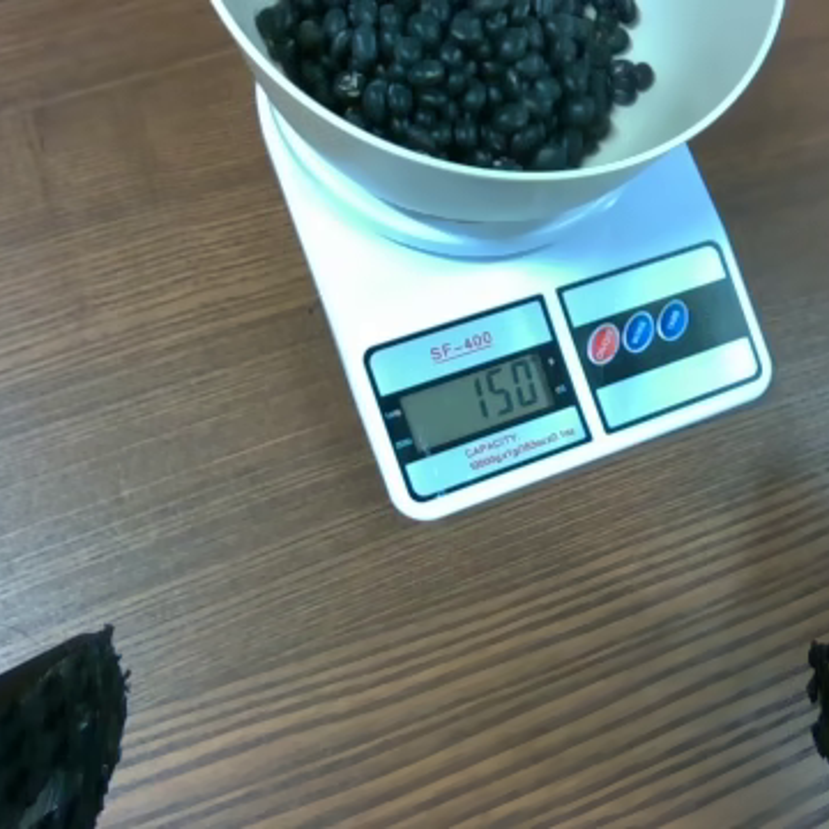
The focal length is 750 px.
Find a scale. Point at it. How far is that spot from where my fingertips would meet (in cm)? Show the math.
Where the fingertips would meet: pixel (480, 680), depth ≈ 9.5 cm
Scale: pixel (549, 341), depth ≈ 26.7 cm
Ahead = object depth - fingertip depth = 26.7 - 9.5 = 17.2 cm
Right of the fingertips ≈ 2.3 cm
Down from the fingertips ≈ -6.0 cm
Distance = sqrt(ahead^2 + right^2 + down^2) = sqrt(17.2^2 + 2.3^2 + (-6.0)^2) = 18.4 cm
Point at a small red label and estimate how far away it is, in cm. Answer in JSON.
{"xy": [606, 335], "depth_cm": 27.1}
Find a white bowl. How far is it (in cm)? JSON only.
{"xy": [703, 37], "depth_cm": 24.2}
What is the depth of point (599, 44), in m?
0.261
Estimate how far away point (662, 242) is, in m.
0.279
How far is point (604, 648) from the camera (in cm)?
27.0
